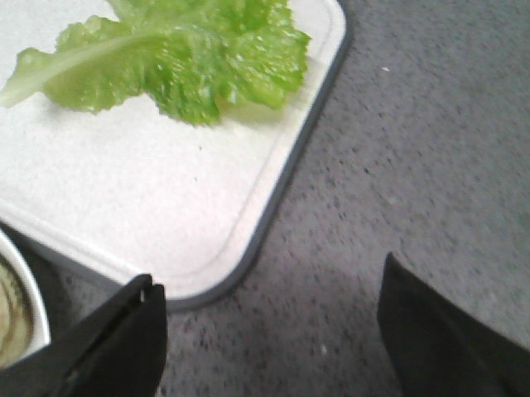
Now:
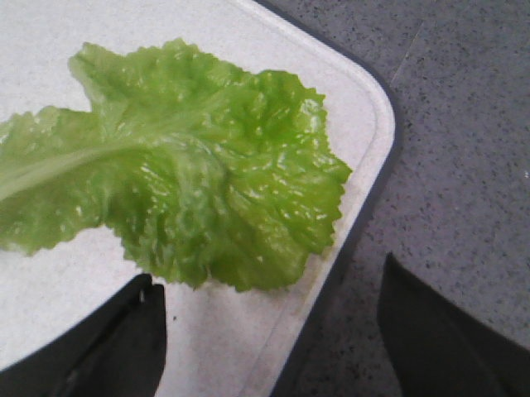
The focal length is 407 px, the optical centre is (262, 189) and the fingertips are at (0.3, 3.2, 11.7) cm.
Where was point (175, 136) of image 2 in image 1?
[183, 26]
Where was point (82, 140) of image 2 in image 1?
[119, 34]
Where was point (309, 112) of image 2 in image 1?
[277, 11]
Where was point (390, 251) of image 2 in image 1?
[351, 107]
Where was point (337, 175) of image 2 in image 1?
[300, 40]
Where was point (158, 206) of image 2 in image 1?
[177, 79]
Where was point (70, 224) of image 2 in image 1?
[119, 91]
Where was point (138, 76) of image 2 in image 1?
out of view
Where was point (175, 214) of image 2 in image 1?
[190, 80]
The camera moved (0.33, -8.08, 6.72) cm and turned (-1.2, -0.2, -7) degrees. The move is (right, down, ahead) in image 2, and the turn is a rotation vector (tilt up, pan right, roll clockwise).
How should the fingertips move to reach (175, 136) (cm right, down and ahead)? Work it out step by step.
In image 1: (183, 26)
Lens distortion: small
Without the rotation = (183, 26) rotated by (1.2, 0.2, 7) degrees = (205, 8)
Shift in y = 8 - 136 = -128 px
Pixels from centre = 8 - 189 = -181 px
Depth = (focal length * move down - pixels from centre * move ahead) / shift = (407 * (-8.08) - (-181) * 6.72) / (-128) = (-3288.56 - (-1216.32)) / (-128) = -2072.24 / (-128) = 16.2 cm
Right of the camera = (x - centre x) * depth / focal length = (175 - 262) * 16.2 / 407 = -3.5 cm
Down from the camera = (y - centre y) * depth / focal length = (136 - 189) * 16.2 / 407 = -2.1 cm
Offset = (right, down, depth) - fingertips = (-3.5, -2.1, 16.2) - (0.3, 3.2, 11.7) = (-3.8, -5.3, 4.5) cm
Between the fingers? no
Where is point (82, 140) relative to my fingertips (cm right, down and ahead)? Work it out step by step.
In image 1: (119, 34)
Lens distortion: small
Without the rotation = (119, 34) rotated by (1.2, 0.2, 7) degrees = (140, 8)
Shift in y = 8 - 140 = -132 px
Pixels from centre = 8 - 189 = -181 px
Depth = (focal length * move down - pixels from centre * move ahead) / shift = (407 * (-8.08) - (-181) * 6.72) / (-132) = (-3288.56 - (-1216.32)) / (-132) = -2072.24 / (-132) = 15.7 cm
Right of the camera = (x - centre x) * depth / focal length = (82 - 262) * 15.7 / 407 = -6.9 cm
Down from the camera = (y - centre y) * depth / focal length = (140 - 189) * 15.7 / 407 = -1.9 cm
Offset = (right, down, depth) - fingertips = (-6.9, -1.9, 15.7) - (0.3, 3.2, 11.7) = (-7.2, -5.1, 4.0) cm
Between the fingers? no
